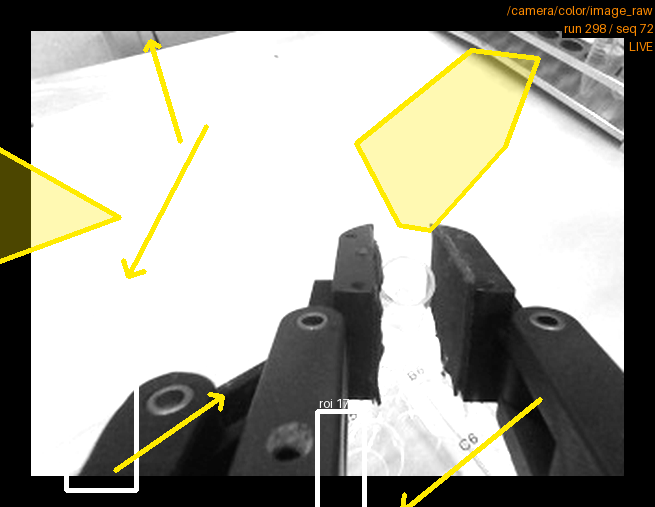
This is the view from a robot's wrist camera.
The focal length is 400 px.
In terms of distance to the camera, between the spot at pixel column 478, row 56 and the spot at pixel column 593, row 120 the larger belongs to the spot at pixel column 478, row 56.
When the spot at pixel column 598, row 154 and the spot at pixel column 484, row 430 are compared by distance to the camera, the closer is the spot at pixel column 484, row 430.
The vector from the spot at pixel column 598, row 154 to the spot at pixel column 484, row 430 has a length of 238 mm.
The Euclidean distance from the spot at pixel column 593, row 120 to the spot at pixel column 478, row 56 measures 131 mm.
